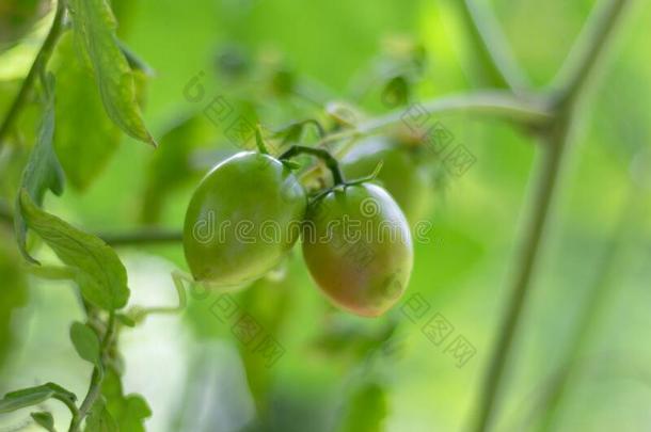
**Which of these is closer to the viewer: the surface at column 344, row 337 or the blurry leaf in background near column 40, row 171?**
the blurry leaf in background near column 40, row 171

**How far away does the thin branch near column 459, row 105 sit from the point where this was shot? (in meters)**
0.643 meters

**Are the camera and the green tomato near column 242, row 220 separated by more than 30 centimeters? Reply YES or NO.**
YES

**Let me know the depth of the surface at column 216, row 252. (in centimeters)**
47.3 centimeters

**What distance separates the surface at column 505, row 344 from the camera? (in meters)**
0.708 meters

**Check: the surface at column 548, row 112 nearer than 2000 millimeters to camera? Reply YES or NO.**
YES

